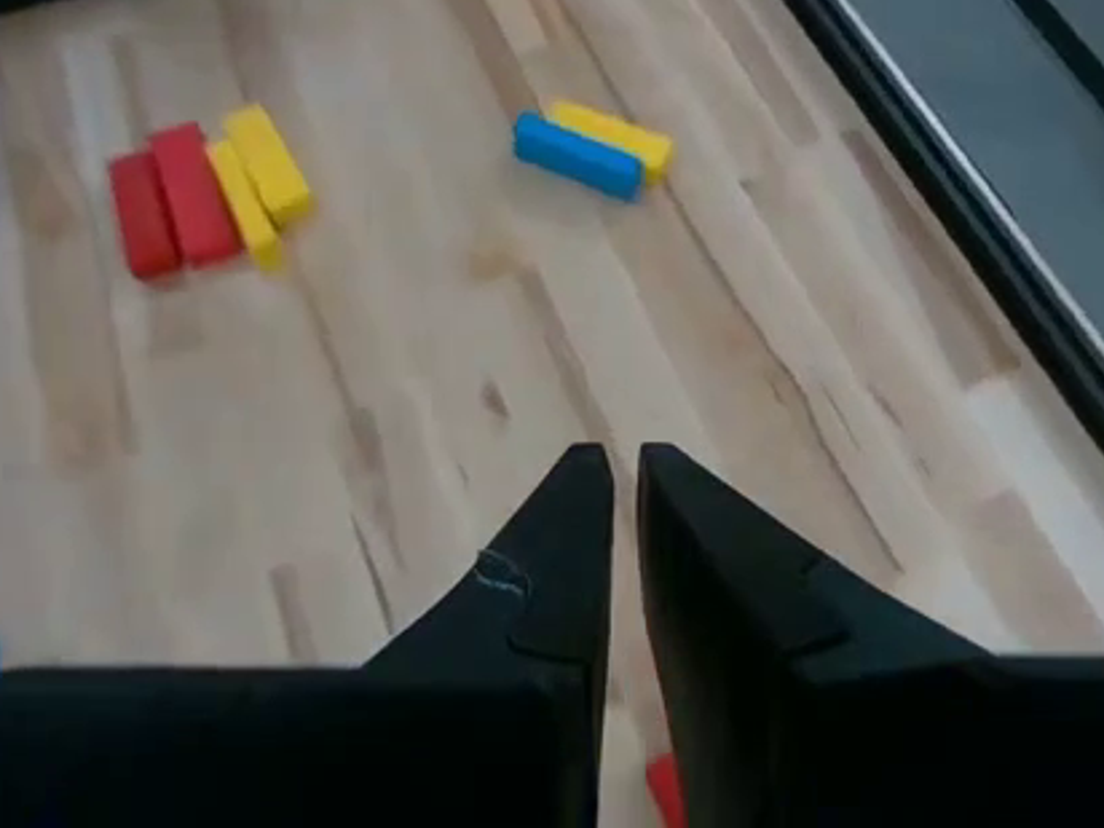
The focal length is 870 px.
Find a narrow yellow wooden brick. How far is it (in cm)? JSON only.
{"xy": [258, 237], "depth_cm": 45.9}
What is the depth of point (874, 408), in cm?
44.7
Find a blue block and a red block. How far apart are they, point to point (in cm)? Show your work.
Blue block: pixel (550, 146), depth: about 49.2 cm
Red block: pixel (204, 229), depth: about 46.8 cm
Offset across the image: about 19.2 cm
Depth offset = 49.2 - 46.8 = 2.4 cm
Distance = sqrt(offset across the image^2 + depth offset^2) = sqrt(19.2^2 + 2.4^2) = 19.3 cm
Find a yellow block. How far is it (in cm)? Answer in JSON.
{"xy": [253, 135], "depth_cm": 49.4}
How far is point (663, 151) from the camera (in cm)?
49.9
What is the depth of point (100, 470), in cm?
42.2
